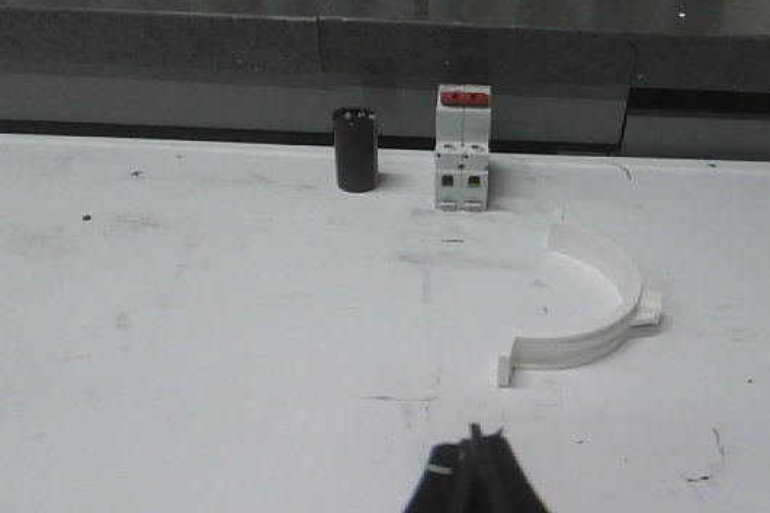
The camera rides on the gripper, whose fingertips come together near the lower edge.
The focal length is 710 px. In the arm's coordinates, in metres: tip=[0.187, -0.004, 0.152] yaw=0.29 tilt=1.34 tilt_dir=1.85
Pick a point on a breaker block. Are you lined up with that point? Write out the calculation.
Breaker block: pixel (462, 148)
Spot straight below the gripper: below the picture
Error right in the picture ≈ -0.002 m
Error up in the picture ≈ 0.362 m
Picture right, in the arm's axes = (cos(yaw), sin(yaw)) = (cos(0.29), sin(0.29)) = (0.958, 0.286)
Picture up, in the arm's axes = (-sin(yaw), cos(yaw)) = (-0.286, 0.958)
Move = error right * picture right + error up * picture up = -0.002 * (0.958, 0.286) + 0.362 * (-0.286, 0.958) = (-0.105, 0.346) m
New position = tip + move = (0.187, -0.004) + (-0.105, 0.346) = (0.082, 0.342) m
Length of the move = sqrt((-0.105)^2 + 0.346^2) = 0.362 m
Lined up (within 0.02 m)? 0.362 >= 0.02, so no
